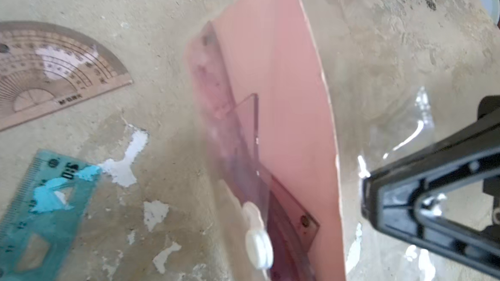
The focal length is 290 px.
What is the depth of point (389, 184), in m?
0.092
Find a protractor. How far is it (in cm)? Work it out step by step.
Location: (8, 71)
Edges: (6, 22), (39, 116)
Apparent size = sqrt((39 - 6)^2 + (116 - 22)^2) = 100 px
Actual size ≈ 5.6 cm
Distance from the camera = focal length * actual size / apparent size = 290 * 5.6 / 100 = 16.2 cm
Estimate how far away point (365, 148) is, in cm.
24.2
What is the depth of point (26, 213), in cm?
13.7
